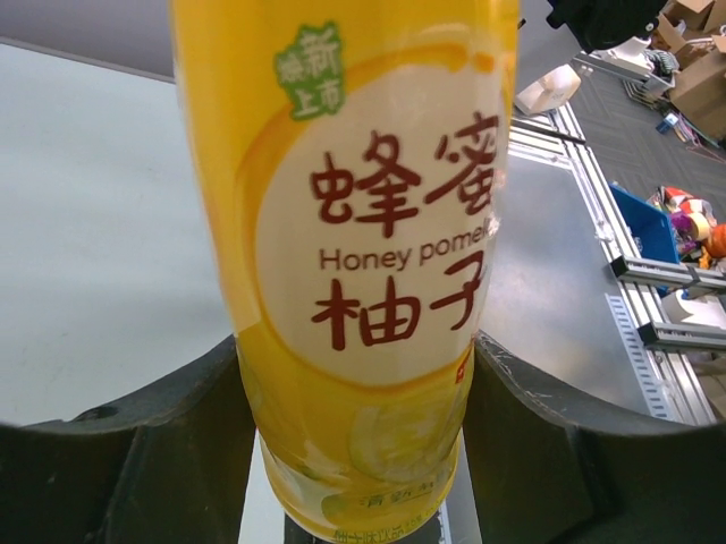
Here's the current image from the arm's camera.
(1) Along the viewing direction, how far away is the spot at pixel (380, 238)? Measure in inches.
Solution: 2.8 in from the camera.
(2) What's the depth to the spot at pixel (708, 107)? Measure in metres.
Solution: Depth: 3.050 m.
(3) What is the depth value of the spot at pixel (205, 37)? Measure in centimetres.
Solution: 6.2 cm or so.
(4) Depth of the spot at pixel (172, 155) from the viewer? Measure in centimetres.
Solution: It's 55.3 cm away.
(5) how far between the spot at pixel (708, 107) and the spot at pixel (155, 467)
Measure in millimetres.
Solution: About 4014 mm.
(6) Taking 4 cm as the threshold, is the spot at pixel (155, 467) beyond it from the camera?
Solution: yes
